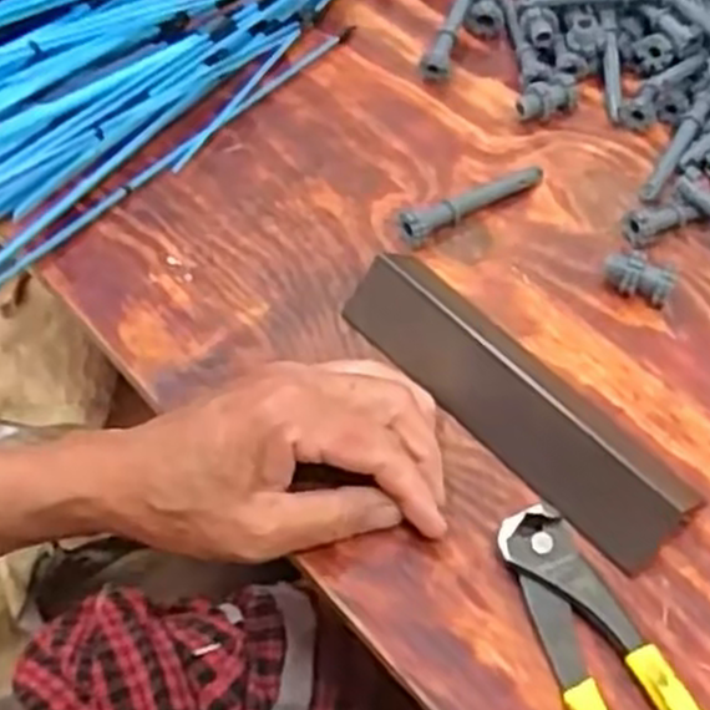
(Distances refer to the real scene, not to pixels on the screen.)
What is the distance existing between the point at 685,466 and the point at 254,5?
1.246 feet

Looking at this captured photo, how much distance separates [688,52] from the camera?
0.603 m

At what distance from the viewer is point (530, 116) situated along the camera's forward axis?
600 mm

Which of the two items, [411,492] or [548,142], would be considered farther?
[548,142]

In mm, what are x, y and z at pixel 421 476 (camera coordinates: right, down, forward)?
(30, 51, 443)

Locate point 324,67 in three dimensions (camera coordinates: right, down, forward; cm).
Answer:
(-1.9, -18.6, 63.6)

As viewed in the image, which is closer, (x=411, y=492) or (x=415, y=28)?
(x=411, y=492)

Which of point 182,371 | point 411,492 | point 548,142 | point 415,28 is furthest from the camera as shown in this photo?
point 415,28

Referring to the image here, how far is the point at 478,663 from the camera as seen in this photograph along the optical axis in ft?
1.389

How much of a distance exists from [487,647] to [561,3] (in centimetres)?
41.2

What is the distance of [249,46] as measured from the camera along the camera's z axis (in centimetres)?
62.2

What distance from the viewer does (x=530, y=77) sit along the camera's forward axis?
604 millimetres

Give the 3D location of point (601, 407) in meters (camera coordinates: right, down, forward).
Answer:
(0.122, 0.025, 0.490)

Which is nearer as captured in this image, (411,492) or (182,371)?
(411,492)

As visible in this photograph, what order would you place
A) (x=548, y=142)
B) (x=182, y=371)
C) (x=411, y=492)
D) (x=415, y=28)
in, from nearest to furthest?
(x=411, y=492), (x=182, y=371), (x=548, y=142), (x=415, y=28)

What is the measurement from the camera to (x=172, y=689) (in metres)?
0.608

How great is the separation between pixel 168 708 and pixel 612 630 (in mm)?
282

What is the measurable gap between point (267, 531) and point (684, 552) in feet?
0.605

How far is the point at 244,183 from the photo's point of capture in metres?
0.579

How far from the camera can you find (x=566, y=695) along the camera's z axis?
407 mm

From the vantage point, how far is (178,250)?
21.66 inches

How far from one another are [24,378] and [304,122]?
1.102ft
